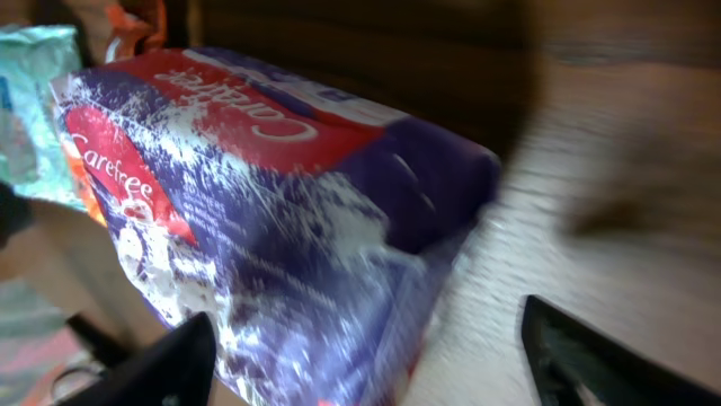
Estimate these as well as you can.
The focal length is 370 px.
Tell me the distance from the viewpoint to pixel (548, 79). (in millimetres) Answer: 88 mm
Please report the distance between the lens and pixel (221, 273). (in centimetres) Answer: 9.4 cm
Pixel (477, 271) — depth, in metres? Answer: 0.125 m
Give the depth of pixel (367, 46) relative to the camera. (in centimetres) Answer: 11.0 cm
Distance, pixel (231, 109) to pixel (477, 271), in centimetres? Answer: 9.2 cm
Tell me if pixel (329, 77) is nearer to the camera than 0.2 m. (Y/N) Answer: Y
